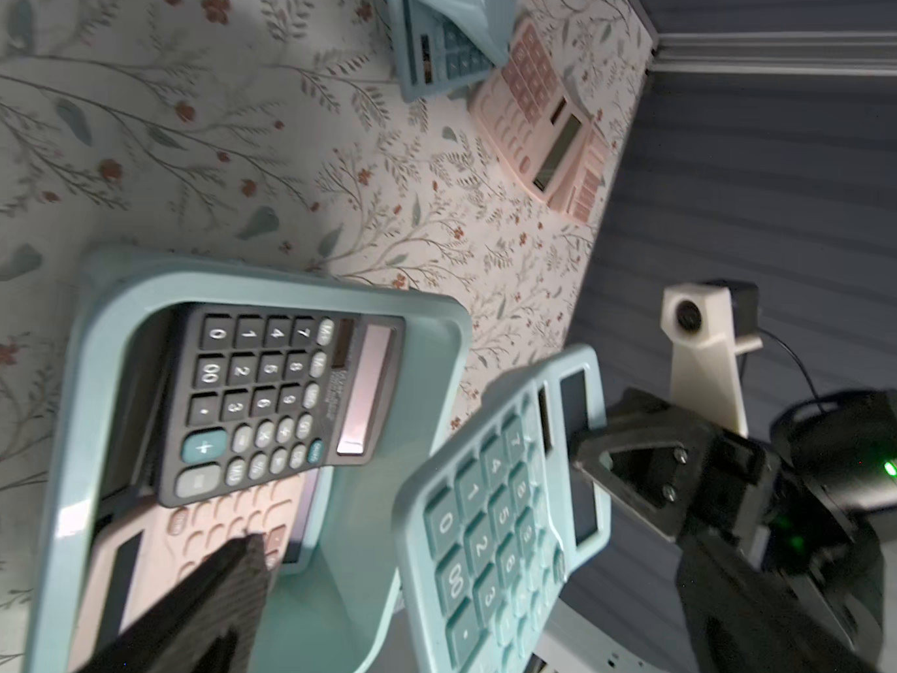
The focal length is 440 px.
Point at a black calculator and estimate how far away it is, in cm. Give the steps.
Location: (281, 382)
Edges: (165, 402), (384, 419)
Size in pixels = √((384 - 165)² + (419 - 402)²) = 220 px
Actual size ≈ 14.5 cm
Depth = focal length · actual size / size in pixels = 440 · 14.5 / 220 = 29.0 cm
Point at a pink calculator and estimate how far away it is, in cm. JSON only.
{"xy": [547, 140], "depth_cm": 50.2}
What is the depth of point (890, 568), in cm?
56.0
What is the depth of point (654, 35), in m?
0.702
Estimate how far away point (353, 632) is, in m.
0.346
